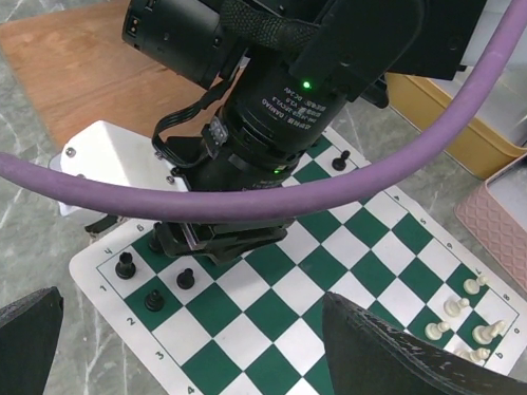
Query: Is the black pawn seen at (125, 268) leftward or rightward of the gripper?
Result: left
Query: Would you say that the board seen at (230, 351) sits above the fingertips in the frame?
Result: no
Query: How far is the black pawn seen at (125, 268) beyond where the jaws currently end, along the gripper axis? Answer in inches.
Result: 6.0 inches
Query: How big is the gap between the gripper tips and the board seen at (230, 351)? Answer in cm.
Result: 24.5 centimetres
